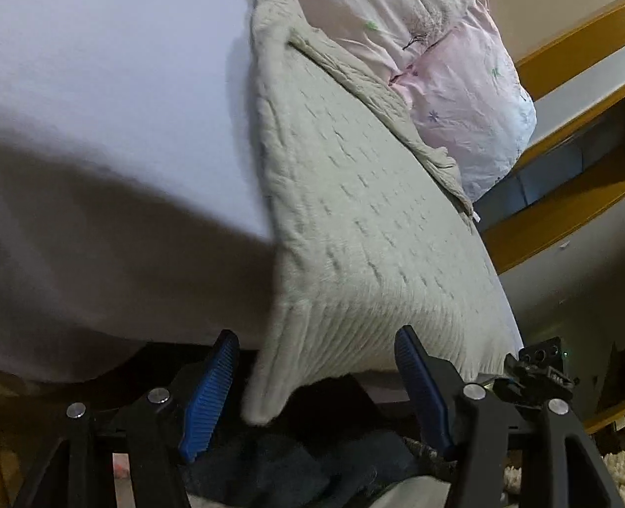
From this vantage point, how far off is the point at (528,61)? Report lengths in centimetres. Round it. Tell me briefly.
58 centimeters from the camera.

From this vantage point, how far off is the point at (518,108)? Report lengths in centimetres. Round it. Tell me briefly.
56 centimeters from the camera.

From this vantage point, how far off is the point at (569,312)? Report lengths in centimetres. Round it. Tell me briefly.
260 centimeters from the camera.

From this vantage point, how far off is the point at (492,230)? Report lengths in centimetres. Round it. Tell me briefly.
183 centimeters from the camera.

From this vantage point, how far off is the point at (464,391)? Report lengths in centimetres. Round it. Tell me briefly.
7 centimeters from the camera.

From this vantage point, how far off is the point at (425,126)? Report lengths in centimetres. Round it. Tell me briefly.
54 centimeters from the camera.

depth from camera for the point at (499,38)
Report lengths in centimetres. Round it. Tell me briefly.
48 centimeters from the camera.

The point at (518,108) and the point at (569,312): distance? Report lengths in centimetres. Round it. Tell me briefly.
Just about 339 centimeters.

